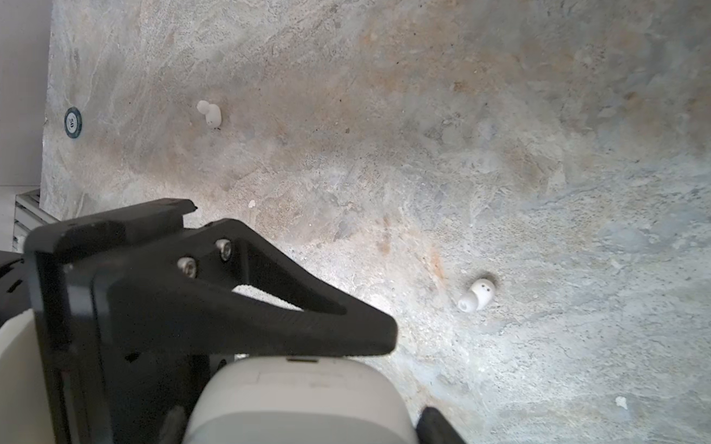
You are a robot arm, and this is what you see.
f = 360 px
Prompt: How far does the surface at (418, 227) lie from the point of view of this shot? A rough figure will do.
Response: 12 in from the camera.

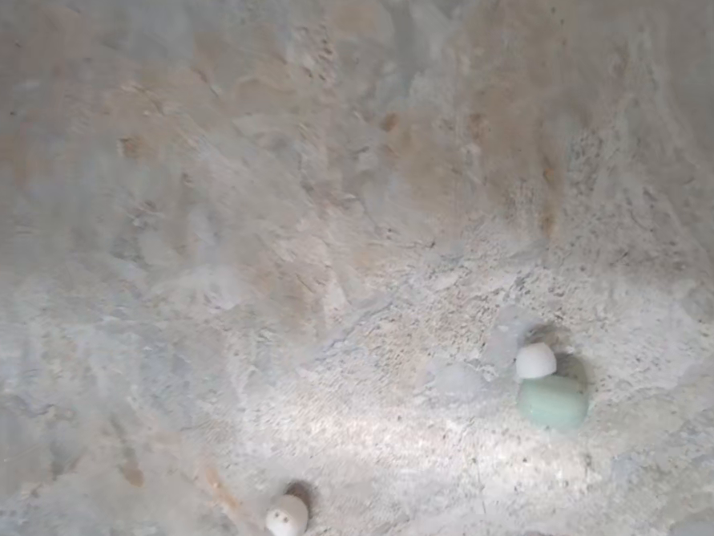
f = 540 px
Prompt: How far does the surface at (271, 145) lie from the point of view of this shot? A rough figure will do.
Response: 7 in from the camera.

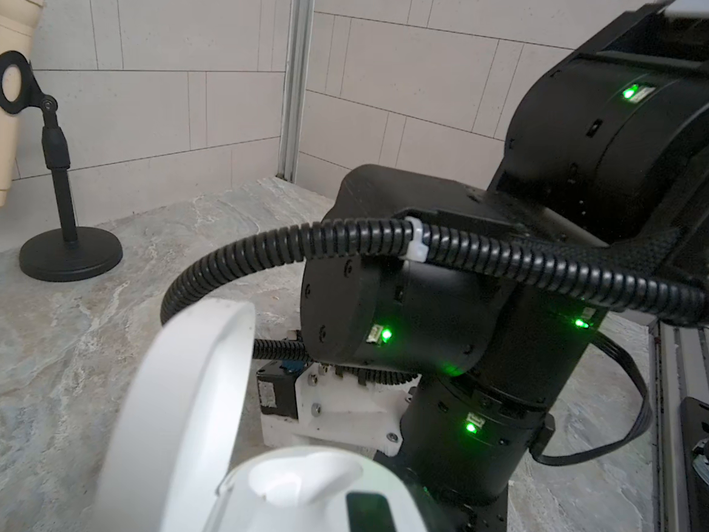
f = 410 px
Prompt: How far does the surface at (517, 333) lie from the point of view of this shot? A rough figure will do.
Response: 7 in from the camera.

